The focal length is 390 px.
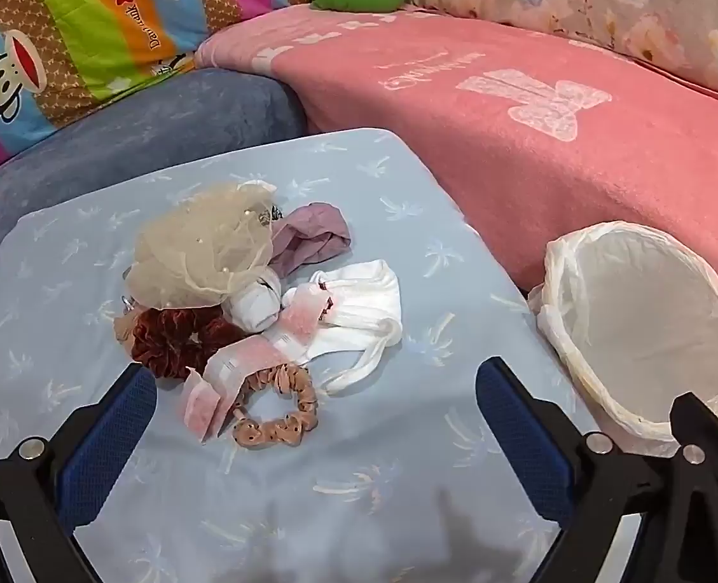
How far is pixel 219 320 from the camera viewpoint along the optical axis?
277 millimetres

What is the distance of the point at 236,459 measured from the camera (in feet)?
0.812

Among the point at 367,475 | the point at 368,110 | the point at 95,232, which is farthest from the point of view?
the point at 368,110

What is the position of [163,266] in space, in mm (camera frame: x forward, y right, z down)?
(257, -141, -16)

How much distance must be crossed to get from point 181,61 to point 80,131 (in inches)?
14.82

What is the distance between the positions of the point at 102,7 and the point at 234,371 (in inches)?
37.66

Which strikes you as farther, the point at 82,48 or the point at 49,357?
the point at 82,48

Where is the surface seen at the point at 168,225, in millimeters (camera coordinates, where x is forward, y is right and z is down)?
(277, -148, -50)

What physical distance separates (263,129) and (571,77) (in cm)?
65.1

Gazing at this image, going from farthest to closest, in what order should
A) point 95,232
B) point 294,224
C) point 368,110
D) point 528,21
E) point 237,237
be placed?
point 528,21 → point 368,110 → point 95,232 → point 294,224 → point 237,237

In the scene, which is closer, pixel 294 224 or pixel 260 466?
pixel 260 466

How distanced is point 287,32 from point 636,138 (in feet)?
2.824

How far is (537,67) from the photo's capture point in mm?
620

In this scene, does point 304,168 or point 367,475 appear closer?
point 367,475

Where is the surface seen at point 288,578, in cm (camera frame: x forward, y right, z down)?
(19.3, -3.7, 18.1)

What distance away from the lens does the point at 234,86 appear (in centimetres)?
75.6

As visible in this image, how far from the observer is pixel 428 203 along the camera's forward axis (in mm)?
426

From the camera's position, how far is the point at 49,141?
68.5 centimetres

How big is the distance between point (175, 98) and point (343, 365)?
2.675ft

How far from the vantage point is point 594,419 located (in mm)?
250

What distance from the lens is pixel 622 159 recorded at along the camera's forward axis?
0.407m

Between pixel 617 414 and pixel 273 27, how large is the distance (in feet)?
3.782

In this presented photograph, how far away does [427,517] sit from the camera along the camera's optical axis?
22.0cm
